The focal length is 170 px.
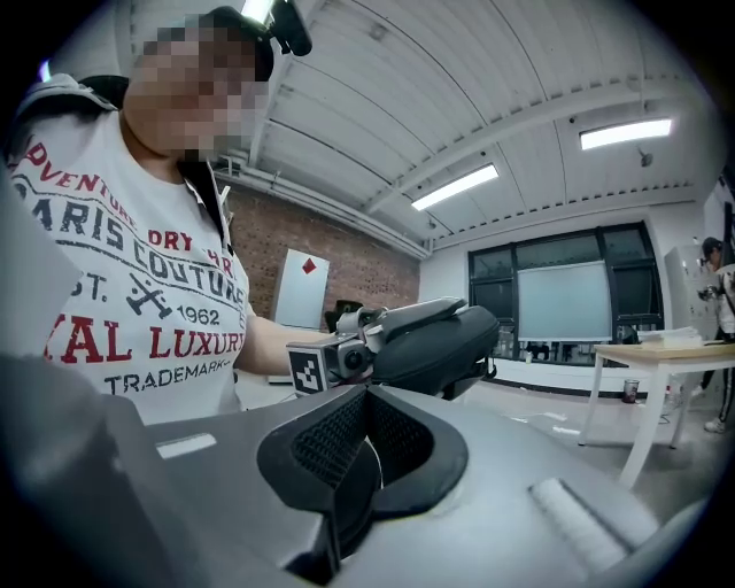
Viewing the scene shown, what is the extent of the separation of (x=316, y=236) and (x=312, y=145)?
1.321 m

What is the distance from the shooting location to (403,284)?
12.472 ft

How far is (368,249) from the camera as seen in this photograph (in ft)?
10.678

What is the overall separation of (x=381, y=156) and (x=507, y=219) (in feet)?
8.004

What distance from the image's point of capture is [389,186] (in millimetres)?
2323

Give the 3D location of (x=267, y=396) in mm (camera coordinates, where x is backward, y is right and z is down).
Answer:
(-1265, -882, 876)

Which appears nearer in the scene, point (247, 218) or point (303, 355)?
point (303, 355)

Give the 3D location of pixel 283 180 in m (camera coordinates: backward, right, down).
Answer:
(-2.014, -1.184, -1.608)

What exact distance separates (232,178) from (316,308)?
217.3 cm

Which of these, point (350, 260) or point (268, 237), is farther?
point (350, 260)

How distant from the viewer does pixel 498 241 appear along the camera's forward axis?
2836 millimetres

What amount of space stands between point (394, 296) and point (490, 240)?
2281 mm

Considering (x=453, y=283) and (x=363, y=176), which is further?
(x=453, y=283)

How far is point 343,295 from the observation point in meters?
2.915

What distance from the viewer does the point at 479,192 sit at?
211.5cm

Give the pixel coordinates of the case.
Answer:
[442,339]

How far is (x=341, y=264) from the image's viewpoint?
2913mm

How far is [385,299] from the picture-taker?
3.473 m
